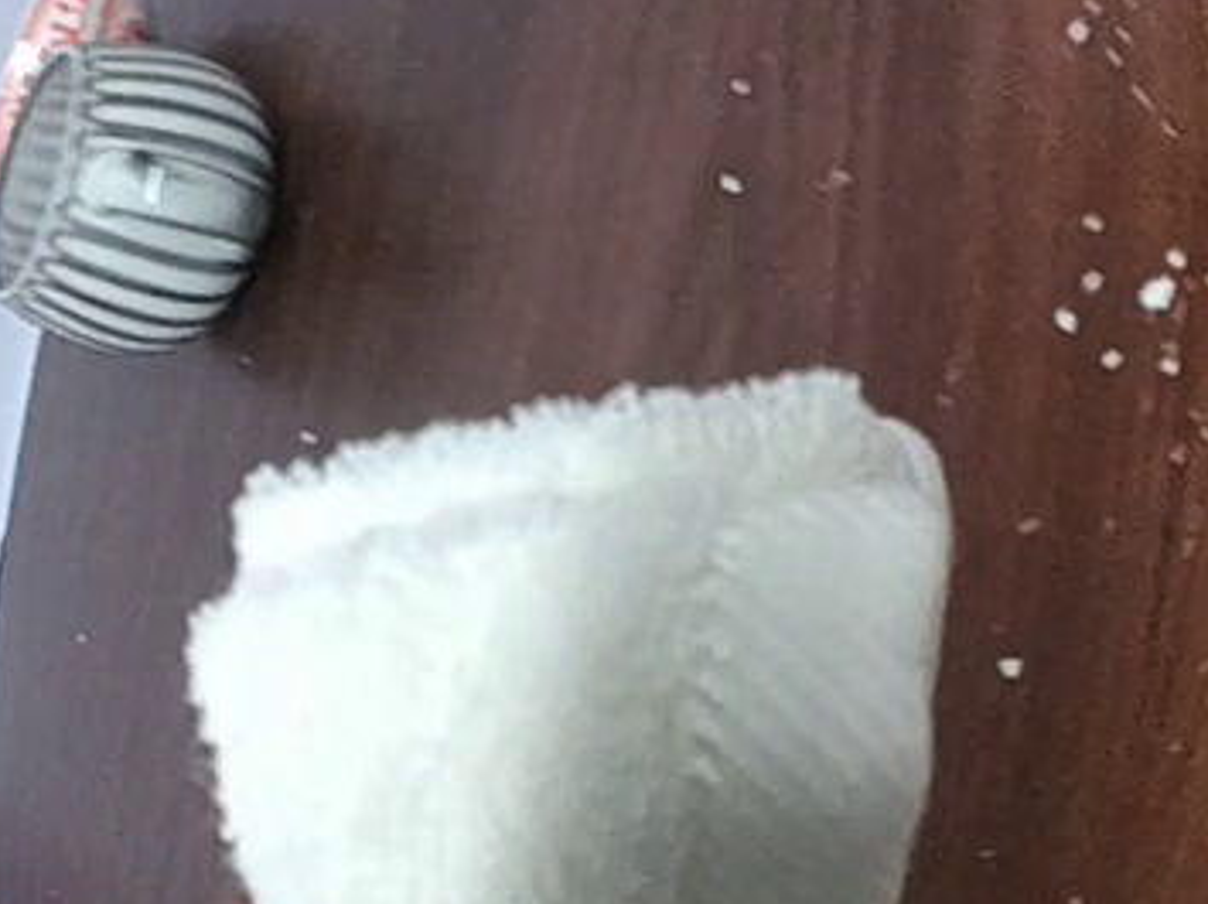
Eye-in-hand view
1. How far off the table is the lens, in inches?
6.6
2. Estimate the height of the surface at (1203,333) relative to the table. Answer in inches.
0.0
